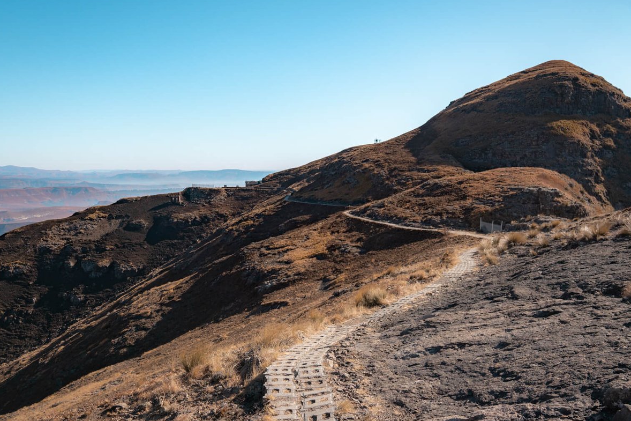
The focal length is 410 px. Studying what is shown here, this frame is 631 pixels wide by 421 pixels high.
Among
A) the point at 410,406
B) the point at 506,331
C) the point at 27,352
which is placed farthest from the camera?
the point at 27,352

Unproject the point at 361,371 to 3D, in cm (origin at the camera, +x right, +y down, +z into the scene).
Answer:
(105, 363, 904)

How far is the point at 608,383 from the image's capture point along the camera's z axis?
5.18 m

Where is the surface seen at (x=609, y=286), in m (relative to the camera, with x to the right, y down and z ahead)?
(6.70, 1.73, 8.74)

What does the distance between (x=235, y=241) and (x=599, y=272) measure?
49.7 metres

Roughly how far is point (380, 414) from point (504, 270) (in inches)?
380

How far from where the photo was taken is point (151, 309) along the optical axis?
132ft

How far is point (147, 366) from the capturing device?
2195 centimetres

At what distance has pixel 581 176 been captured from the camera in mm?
52156

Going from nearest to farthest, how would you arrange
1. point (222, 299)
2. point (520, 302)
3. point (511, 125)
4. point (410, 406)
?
point (410, 406)
point (520, 302)
point (222, 299)
point (511, 125)

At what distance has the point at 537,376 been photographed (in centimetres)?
620

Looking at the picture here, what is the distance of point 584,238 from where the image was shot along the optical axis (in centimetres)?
1380

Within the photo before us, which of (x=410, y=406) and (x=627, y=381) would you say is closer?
(x=627, y=381)

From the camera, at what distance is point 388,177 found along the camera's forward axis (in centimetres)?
6001

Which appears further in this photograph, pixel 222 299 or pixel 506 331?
pixel 222 299

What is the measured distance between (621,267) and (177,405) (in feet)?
36.9

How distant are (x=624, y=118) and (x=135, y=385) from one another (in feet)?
256

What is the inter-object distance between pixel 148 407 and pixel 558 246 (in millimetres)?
14229

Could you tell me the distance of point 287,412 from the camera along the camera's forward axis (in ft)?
25.0

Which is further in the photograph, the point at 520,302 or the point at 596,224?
the point at 596,224

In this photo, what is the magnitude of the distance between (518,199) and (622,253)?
29.3m

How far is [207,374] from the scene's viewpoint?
1132cm

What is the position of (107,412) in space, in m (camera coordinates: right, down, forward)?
(-5.27, 5.16, 10.85)
